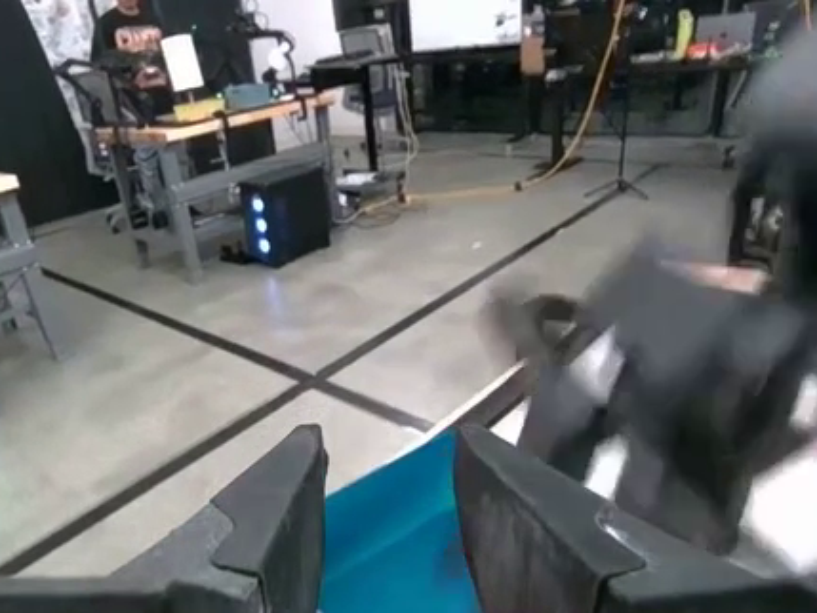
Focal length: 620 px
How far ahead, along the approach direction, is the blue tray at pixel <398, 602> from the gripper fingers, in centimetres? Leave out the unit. 24.9
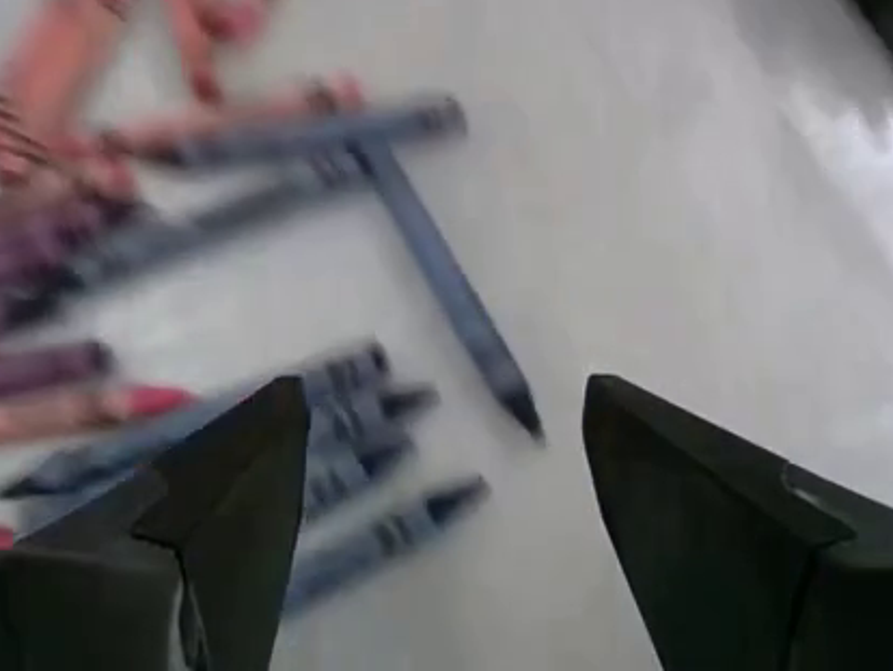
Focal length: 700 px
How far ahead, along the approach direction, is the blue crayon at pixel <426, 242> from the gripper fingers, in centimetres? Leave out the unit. 8.0
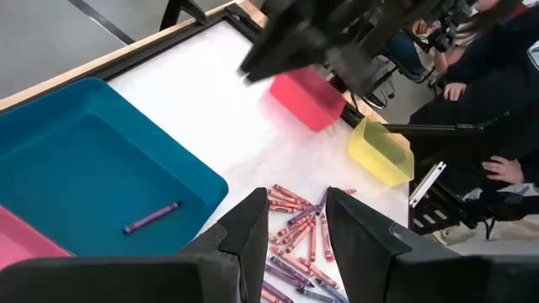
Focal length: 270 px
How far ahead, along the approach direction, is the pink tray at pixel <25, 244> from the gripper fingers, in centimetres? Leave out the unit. 14.5
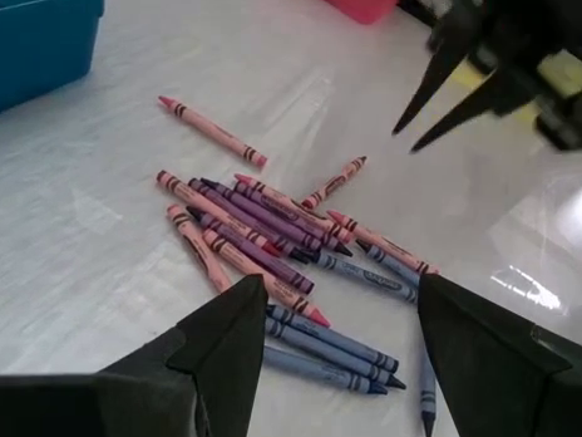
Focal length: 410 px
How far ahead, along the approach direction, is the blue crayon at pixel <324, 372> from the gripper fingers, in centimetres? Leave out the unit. 8.2
